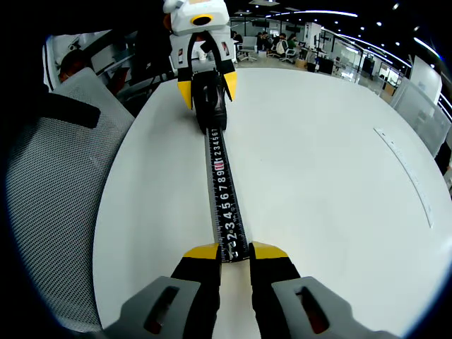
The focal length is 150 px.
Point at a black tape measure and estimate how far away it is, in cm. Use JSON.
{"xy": [227, 217], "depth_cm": 13.2}
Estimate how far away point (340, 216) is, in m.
0.132
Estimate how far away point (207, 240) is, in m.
0.130
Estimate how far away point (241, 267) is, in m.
0.112
